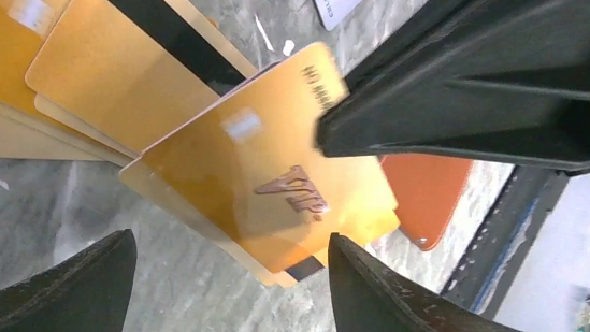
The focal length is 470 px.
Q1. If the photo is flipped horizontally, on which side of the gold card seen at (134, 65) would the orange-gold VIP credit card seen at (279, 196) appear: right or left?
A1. Left

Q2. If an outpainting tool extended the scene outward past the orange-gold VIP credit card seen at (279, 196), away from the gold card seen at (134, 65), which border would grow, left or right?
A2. Right

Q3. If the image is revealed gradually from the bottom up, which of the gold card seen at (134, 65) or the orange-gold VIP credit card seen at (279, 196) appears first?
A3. The orange-gold VIP credit card

